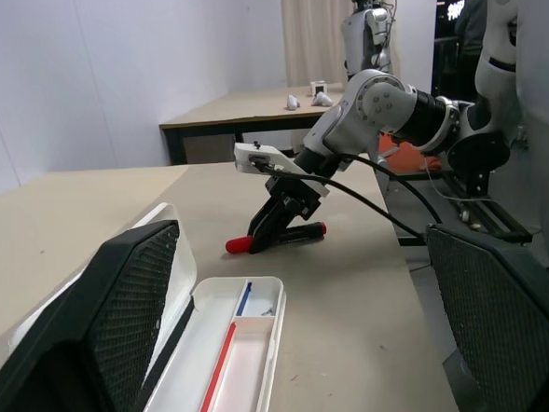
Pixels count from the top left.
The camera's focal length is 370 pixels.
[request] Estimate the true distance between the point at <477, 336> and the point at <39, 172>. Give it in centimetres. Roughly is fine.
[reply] 96 cm.
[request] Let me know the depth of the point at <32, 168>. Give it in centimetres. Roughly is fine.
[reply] 81 cm.
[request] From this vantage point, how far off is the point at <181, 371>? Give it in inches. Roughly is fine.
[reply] 11 in.
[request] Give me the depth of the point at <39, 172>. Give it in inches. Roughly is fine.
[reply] 33 in.
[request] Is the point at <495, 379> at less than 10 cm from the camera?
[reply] Yes.
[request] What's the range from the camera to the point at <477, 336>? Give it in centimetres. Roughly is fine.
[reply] 8 cm.
